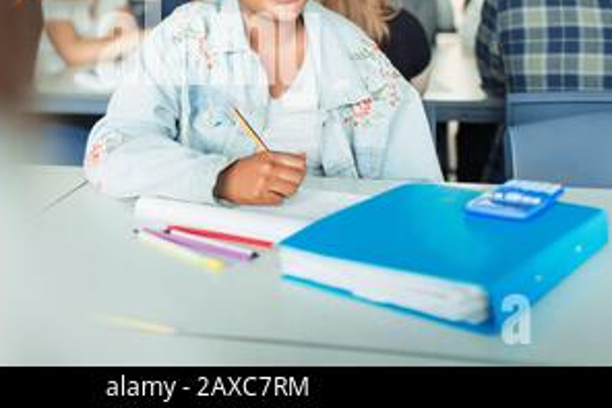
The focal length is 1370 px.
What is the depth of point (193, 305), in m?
1.351
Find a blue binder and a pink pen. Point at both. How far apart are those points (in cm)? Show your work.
Blue binder: pixel (457, 243), depth ~ 133.8 cm
Pink pen: pixel (201, 247), depth ~ 146.8 cm
Difference across the image ~ 25.2 cm
Depth difference = 146.8 - 133.8 = 13.0 cm
Distance = sqrt(difference across the image**2 + depth difference**2) = sqrt(25.2**2 + 13.0**2) = 28.4 cm
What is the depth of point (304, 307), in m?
1.344
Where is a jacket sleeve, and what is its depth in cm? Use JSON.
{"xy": [149, 133], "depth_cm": 170.8}
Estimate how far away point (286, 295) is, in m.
1.367
